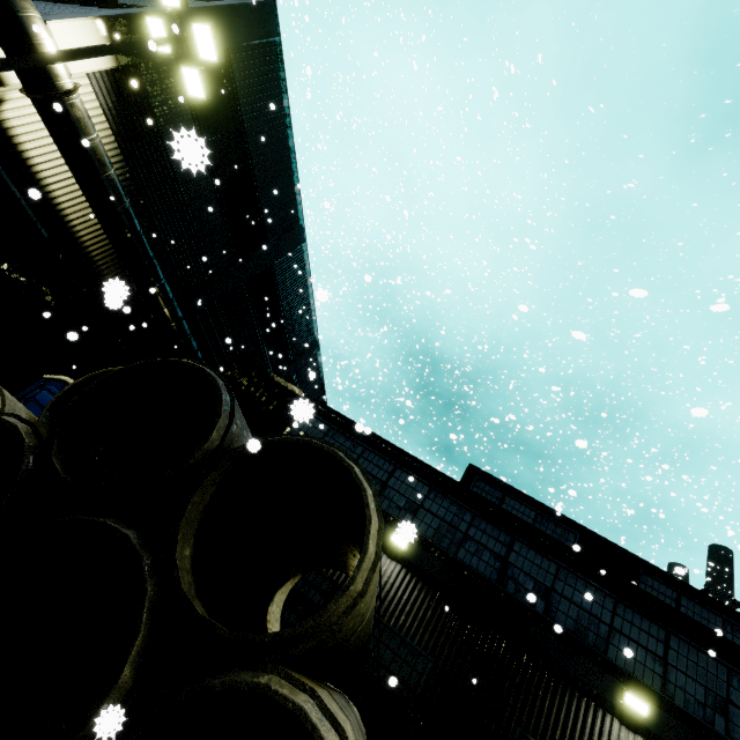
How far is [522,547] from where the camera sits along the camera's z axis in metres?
10.3

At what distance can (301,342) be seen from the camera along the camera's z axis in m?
23.4

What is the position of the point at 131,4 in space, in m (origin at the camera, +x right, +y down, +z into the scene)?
(-8.47, -12.99, 13.13)

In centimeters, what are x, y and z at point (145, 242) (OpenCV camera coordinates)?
(-682, -387, 1122)

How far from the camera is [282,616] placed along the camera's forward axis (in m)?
9.19

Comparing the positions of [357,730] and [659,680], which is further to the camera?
[659,680]

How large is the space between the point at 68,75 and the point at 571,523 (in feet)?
64.0

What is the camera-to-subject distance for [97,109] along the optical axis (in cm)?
1006

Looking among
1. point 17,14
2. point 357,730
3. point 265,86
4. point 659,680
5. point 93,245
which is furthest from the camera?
point 265,86

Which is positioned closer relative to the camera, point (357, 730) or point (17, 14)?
point (357, 730)

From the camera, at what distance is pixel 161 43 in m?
8.93

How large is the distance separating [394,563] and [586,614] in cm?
491

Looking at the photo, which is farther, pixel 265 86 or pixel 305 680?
pixel 265 86

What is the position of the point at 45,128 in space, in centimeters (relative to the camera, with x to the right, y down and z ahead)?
(-821, -610, 937)

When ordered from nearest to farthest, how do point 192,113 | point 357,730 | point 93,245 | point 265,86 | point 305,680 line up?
point 305,680, point 357,730, point 93,245, point 192,113, point 265,86

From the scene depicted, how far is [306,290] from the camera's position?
70.7 feet

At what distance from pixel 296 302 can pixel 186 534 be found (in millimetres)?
18577

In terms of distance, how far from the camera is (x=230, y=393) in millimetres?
4656

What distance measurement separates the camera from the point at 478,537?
10.5 m

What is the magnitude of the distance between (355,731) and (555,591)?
7.97 metres

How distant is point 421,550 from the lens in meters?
10.1

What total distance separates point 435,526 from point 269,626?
5.47 meters

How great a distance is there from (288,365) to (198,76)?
15.2m
